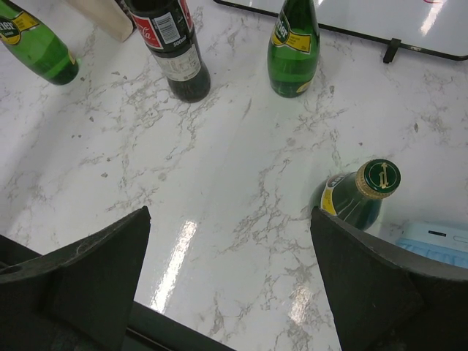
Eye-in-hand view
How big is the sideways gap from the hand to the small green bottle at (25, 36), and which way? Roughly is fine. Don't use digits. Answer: Left: two hundred eighty-nine millimetres
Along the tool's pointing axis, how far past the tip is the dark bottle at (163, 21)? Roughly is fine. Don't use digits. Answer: Two hundred thirty-nine millimetres
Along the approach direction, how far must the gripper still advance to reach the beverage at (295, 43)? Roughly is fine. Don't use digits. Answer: Two hundred fifty-one millimetres
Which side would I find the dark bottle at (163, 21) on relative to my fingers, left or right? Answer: Left
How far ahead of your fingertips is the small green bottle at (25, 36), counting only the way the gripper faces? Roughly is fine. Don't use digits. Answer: Three hundred thirty-one millimetres
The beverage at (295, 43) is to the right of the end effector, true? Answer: Yes
